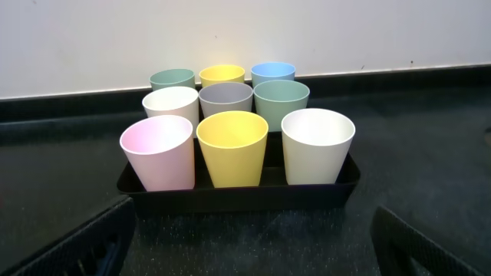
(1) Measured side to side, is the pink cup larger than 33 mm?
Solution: yes
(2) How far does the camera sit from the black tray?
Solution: It's roughly 260 mm from the lens.
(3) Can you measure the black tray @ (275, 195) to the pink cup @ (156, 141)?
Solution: Best guess: 149 mm.
